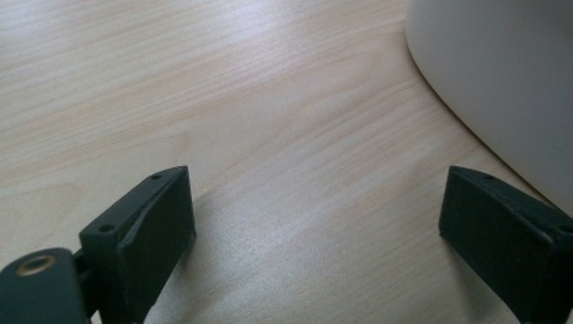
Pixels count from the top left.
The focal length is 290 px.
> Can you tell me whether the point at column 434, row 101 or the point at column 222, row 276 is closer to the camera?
The point at column 222, row 276.
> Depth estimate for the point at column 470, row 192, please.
3.2 inches.
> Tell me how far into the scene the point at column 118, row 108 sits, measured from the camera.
5.5 inches.
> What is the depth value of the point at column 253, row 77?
5.8 inches.
